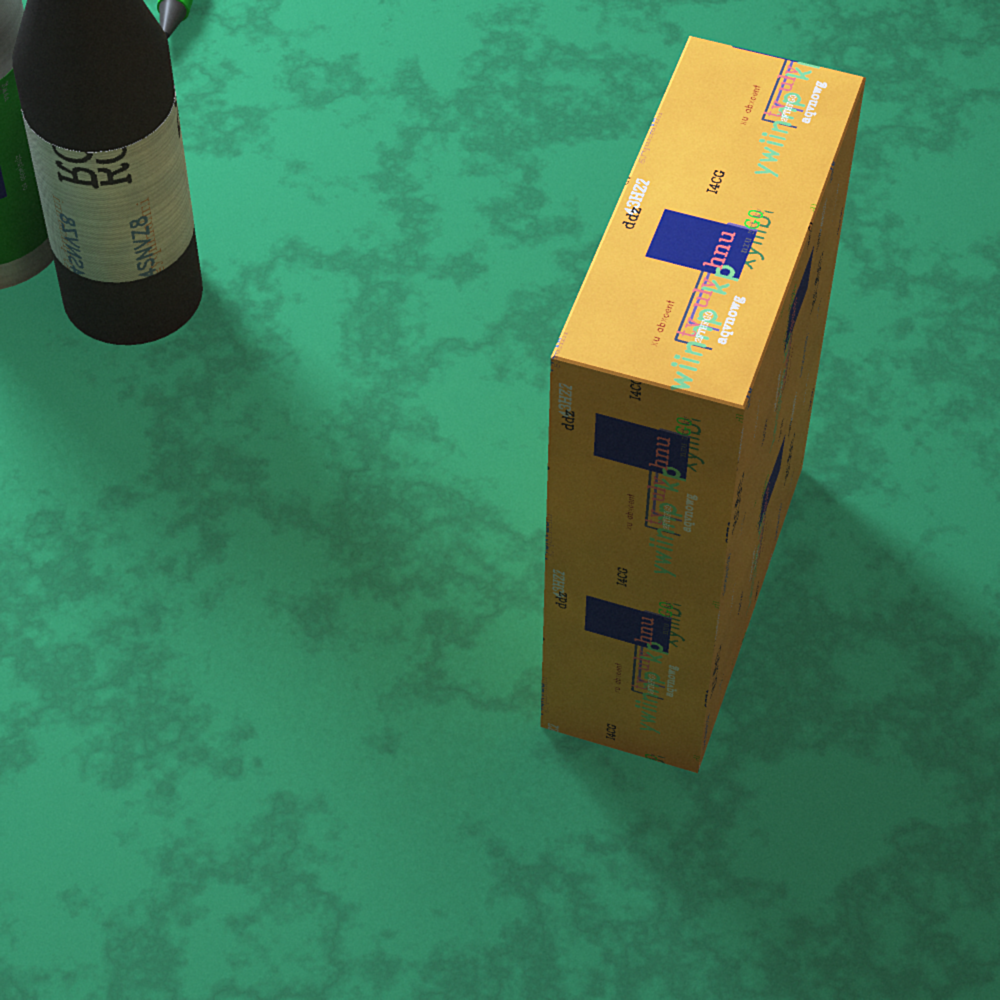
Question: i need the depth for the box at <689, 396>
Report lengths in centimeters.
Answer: 75.5

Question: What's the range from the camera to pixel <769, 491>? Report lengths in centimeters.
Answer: 90.0

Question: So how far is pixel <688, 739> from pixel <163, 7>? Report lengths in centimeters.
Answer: 45.9

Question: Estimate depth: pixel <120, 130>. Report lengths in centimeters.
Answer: 95.1

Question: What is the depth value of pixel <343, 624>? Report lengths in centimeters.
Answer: 96.5

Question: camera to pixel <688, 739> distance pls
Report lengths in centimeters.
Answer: 90.8

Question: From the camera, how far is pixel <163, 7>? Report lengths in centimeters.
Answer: 115.5

